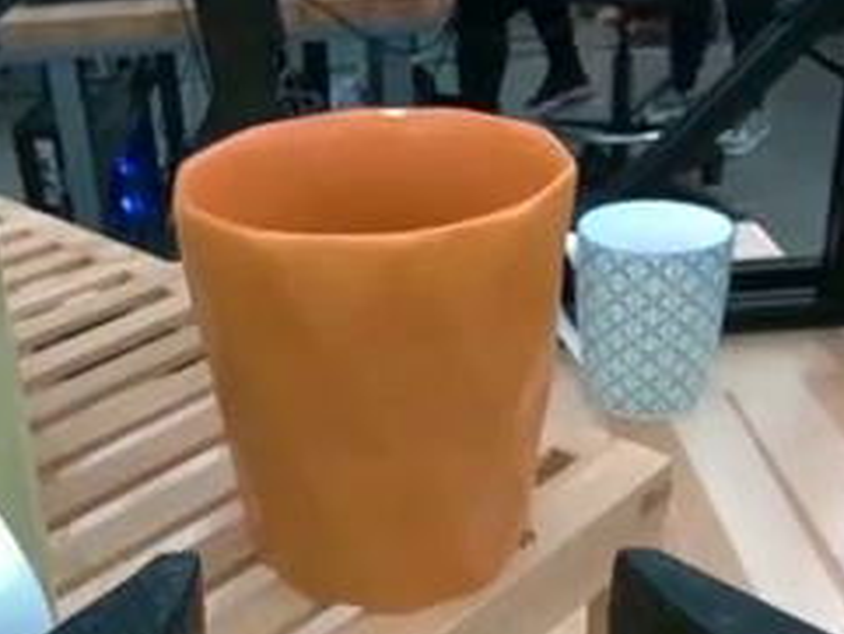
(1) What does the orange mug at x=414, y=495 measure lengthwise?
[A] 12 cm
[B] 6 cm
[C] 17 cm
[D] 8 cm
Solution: A
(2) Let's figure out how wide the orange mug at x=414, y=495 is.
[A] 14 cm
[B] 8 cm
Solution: B
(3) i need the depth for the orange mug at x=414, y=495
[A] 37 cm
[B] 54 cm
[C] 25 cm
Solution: C
